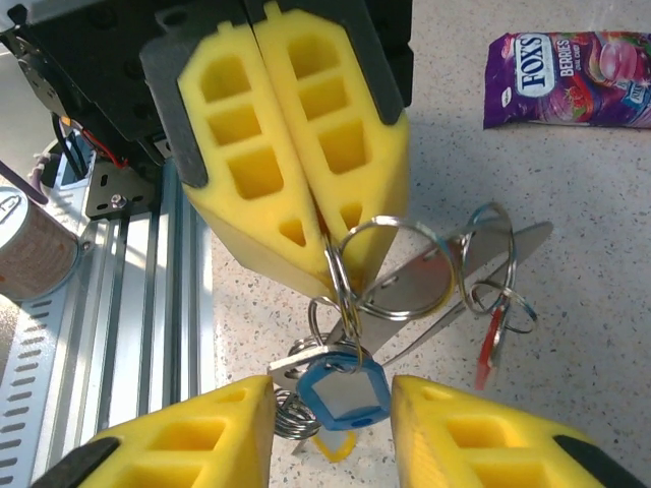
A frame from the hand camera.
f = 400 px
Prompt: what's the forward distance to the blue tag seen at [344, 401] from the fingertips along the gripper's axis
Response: 1.0 centimetres

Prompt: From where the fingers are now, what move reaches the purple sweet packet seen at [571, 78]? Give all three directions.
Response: right 22.2 centimetres / up 5.2 centimetres / forward 32.8 centimetres

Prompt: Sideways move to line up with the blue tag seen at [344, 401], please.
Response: right 0.3 centimetres

